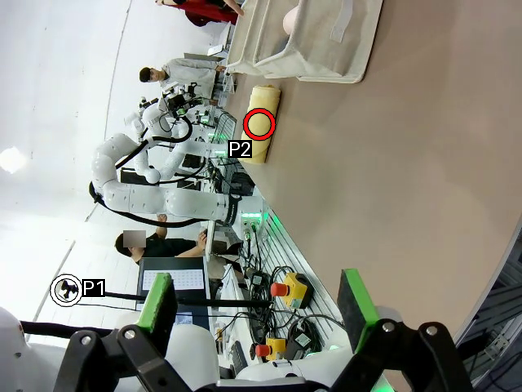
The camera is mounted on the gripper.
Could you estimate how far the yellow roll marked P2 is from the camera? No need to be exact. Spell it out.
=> seventy-seven centimetres
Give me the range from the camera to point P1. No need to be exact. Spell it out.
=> seventy-one centimetres
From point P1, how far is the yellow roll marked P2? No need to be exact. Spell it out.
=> seventy-three centimetres
